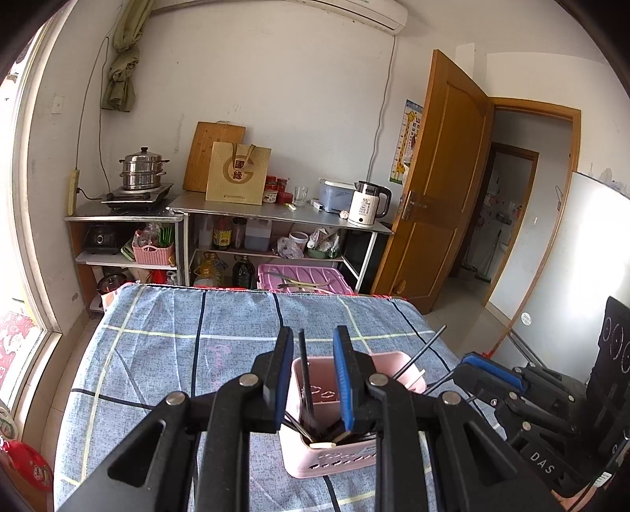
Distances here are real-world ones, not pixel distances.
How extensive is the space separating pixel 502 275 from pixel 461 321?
92.8 centimetres

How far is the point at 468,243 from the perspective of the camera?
114.47 inches

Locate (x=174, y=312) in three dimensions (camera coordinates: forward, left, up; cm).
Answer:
(43.7, 28.2, -8.5)

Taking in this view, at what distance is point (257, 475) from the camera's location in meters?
0.213

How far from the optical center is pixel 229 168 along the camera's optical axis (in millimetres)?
1121

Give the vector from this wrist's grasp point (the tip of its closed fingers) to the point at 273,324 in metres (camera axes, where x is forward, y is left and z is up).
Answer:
(0.345, 0.077, -0.073)

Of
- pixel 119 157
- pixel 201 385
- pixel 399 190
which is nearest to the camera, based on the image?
pixel 201 385

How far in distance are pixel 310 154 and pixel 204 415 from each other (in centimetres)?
160.5

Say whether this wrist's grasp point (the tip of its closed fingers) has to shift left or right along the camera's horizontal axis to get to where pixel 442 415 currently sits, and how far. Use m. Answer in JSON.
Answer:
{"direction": "right", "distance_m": 0.045}

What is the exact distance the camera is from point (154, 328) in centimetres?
38.5

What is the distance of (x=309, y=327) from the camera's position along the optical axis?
1.637 feet

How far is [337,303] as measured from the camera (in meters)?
0.588

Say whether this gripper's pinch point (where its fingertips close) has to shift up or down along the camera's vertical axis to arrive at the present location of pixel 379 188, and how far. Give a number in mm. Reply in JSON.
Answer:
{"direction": "up", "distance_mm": 481}

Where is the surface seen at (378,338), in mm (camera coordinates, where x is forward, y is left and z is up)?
(513, -149, -150)

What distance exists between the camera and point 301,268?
157.4 cm

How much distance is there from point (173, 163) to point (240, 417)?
1.607 meters

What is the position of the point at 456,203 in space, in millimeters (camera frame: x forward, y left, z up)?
(1465, -1035, 483)

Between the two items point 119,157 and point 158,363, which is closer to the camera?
point 158,363

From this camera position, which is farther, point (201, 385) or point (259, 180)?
point (259, 180)

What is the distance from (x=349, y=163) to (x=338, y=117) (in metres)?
0.340

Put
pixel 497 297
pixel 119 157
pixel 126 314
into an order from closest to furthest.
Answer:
pixel 126 314
pixel 119 157
pixel 497 297

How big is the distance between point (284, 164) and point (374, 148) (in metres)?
0.653

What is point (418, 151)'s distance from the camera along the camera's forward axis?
3.770ft

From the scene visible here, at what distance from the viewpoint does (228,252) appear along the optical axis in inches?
57.60

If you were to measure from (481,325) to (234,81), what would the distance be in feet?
9.852

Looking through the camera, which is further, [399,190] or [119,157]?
[399,190]

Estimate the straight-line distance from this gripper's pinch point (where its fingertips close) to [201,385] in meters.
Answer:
0.285
